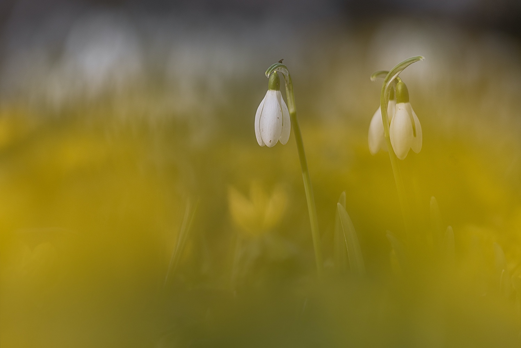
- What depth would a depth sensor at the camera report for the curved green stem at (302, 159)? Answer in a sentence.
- I'd say 172 mm.
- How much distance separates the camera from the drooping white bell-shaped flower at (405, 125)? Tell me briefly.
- Approximately 168 mm.
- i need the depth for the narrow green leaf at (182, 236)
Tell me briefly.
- About 155 mm.
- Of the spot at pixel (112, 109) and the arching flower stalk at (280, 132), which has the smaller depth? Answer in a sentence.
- The arching flower stalk at (280, 132) is nearer.
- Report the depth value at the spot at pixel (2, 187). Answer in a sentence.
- It's about 194 mm away.
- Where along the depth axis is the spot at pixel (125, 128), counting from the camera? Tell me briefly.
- Maybe 229 mm.
